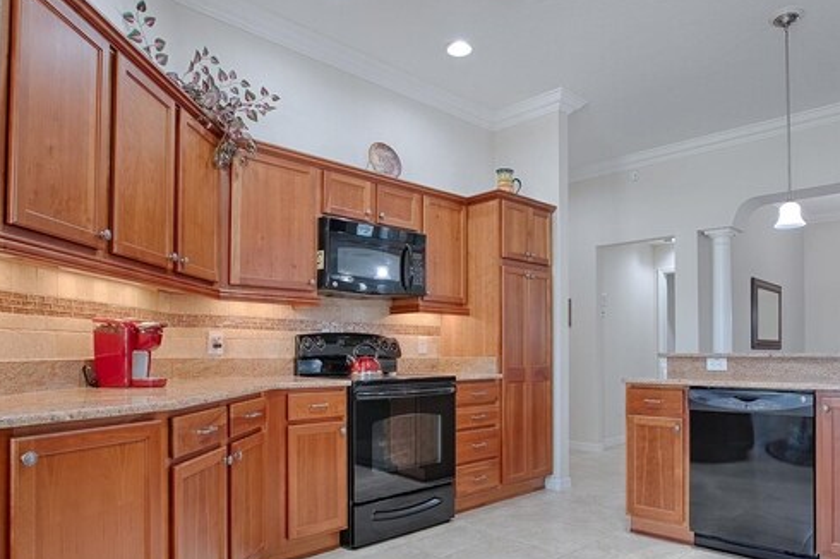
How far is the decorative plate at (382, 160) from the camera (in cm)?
406.2
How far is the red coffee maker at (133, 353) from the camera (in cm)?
239.5
